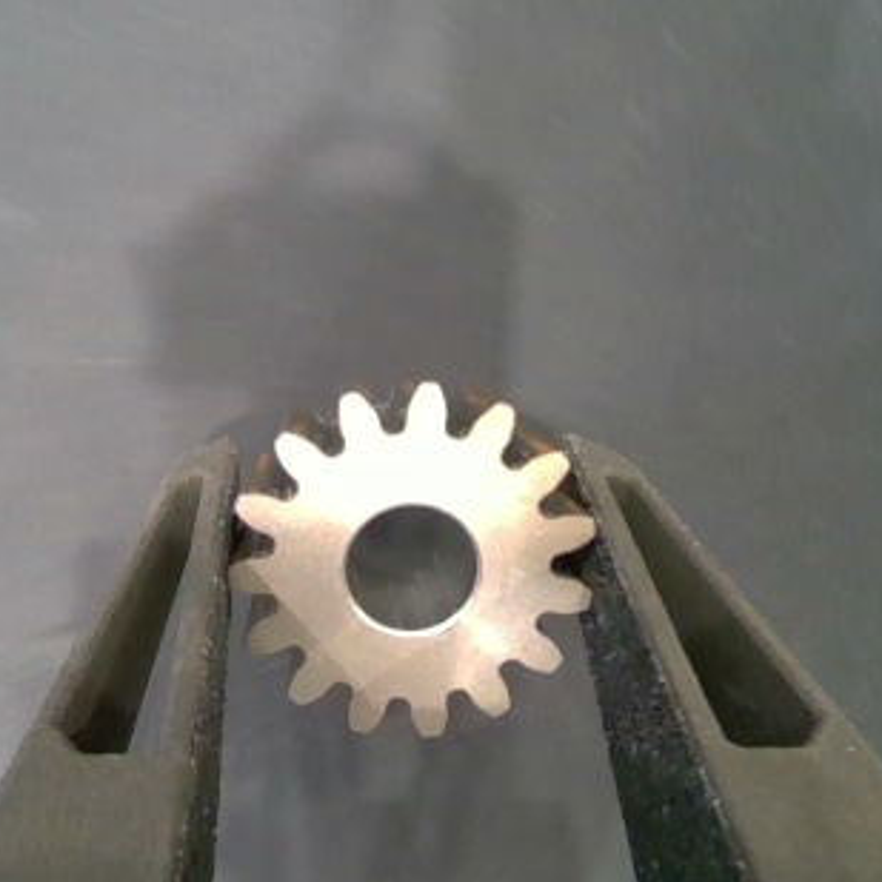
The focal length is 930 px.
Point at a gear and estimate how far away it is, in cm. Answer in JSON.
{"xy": [426, 472], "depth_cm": 10.7}
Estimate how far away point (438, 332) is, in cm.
15.4
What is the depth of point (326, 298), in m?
0.15
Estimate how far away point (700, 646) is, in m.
0.09
